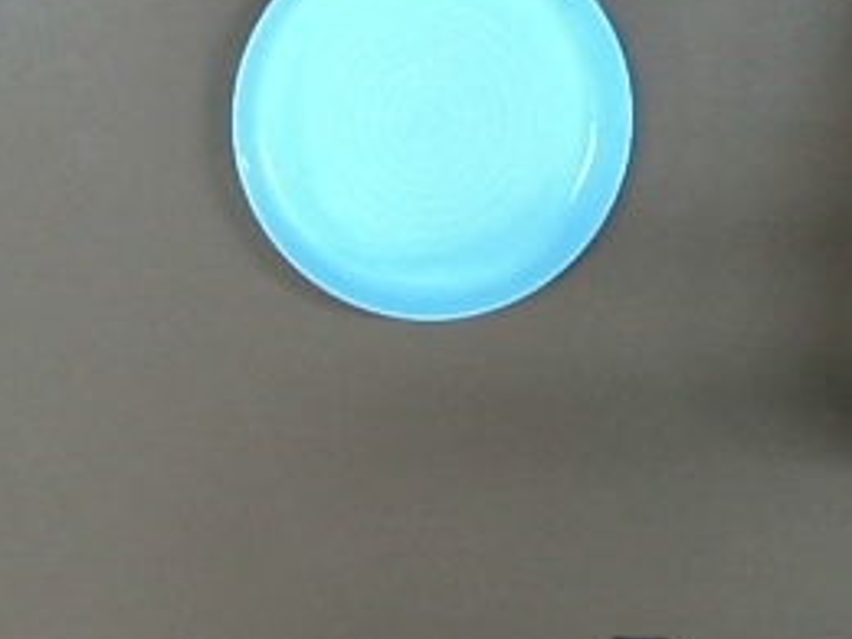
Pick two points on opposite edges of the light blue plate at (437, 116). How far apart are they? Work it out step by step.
Real size ≈ 18.5 cm
Opposite edges: (234, 119), (630, 119)
Apparent size = 630 - 234 = 396 px
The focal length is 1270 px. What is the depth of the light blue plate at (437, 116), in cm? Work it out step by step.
Distance from the camera = focal length · real size / apparent size = 1270 · 18.5 / 396 = 59.3 cm
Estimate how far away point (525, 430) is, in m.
0.625
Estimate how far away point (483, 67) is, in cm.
59.9
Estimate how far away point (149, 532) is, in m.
0.625
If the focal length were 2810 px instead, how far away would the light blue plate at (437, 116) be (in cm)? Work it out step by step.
Distance from the camera = focal length · real size / apparent size = 2810 · 18.5 / 396 = 131.3 cm
